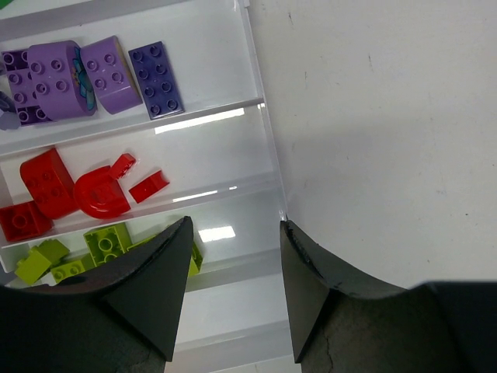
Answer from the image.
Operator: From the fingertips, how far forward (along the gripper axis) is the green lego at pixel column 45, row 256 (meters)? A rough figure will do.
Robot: The green lego at pixel column 45, row 256 is 0.05 m ahead.
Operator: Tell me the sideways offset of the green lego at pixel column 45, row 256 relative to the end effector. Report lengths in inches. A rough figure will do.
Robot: Roughly 7 in to the left.
